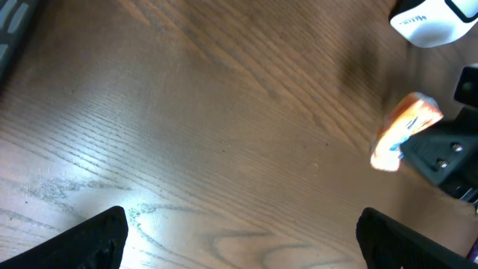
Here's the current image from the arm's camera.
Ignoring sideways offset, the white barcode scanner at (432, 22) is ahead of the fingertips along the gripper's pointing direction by 0.283 metres.
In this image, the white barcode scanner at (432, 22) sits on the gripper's right.
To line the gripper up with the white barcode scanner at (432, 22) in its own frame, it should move 0.254 metres right and 0.067 metres up.
